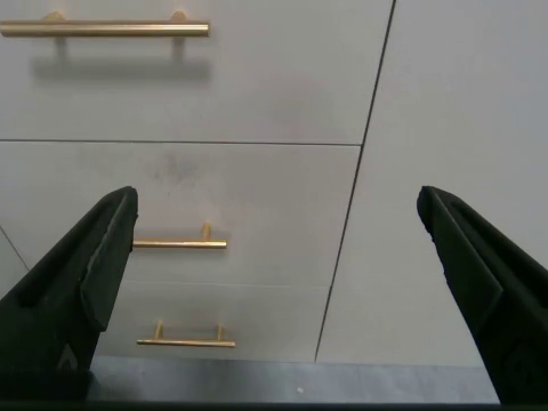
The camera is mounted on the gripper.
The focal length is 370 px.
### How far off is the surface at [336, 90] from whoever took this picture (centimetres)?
33.5 cm

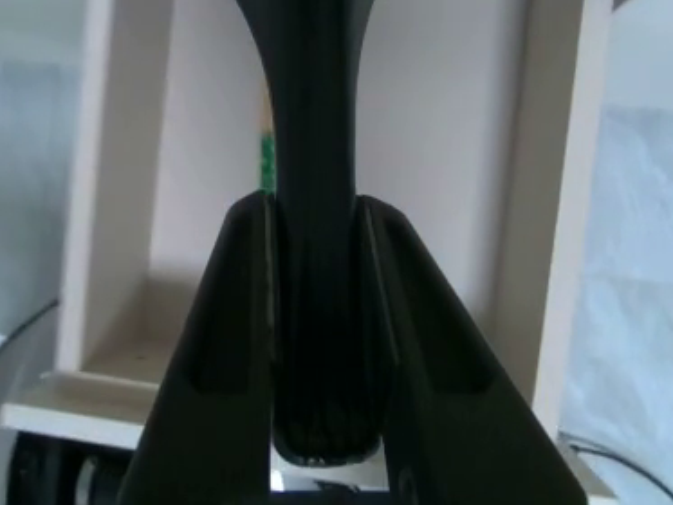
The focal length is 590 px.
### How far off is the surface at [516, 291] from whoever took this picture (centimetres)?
51.8 cm

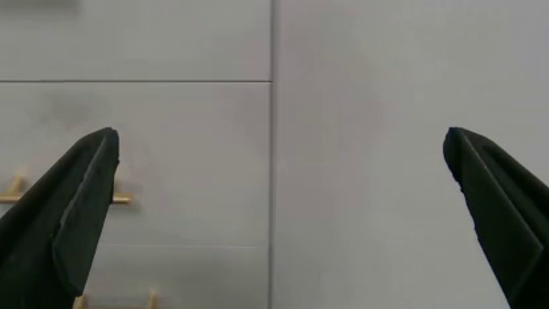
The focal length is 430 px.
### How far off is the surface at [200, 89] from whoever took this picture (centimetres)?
36.7 cm

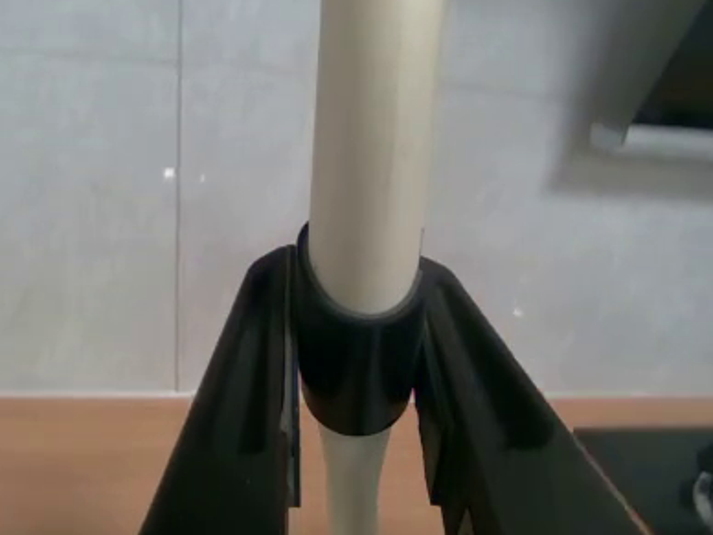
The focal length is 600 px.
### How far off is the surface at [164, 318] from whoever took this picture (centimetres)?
73.9 cm

